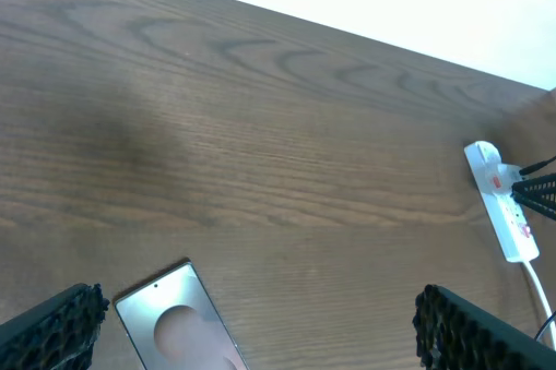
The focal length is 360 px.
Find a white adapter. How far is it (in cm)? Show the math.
Location: (496, 175)
Edges: (485, 142), (529, 260)
Size in the image = sqrt((529 - 485)**2 + (260 - 142)**2) = 126 px
True size ~ 20.3 cm
Distance from the camera = focal length * true size / size in the image = 360 * 20.3 / 126 = 58.0 cm
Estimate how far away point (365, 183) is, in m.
0.492
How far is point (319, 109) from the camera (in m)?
0.513
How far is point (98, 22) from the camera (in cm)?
41.4
